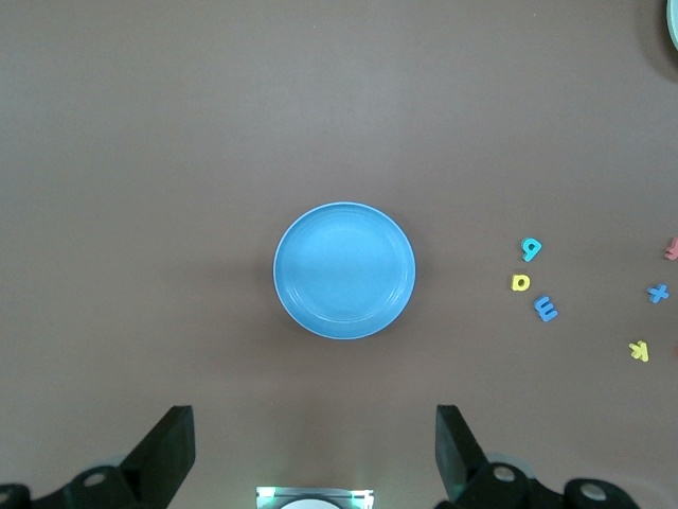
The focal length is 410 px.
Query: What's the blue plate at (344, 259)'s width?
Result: approx. 19.7 cm
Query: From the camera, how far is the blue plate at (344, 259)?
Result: approx. 59.0 cm
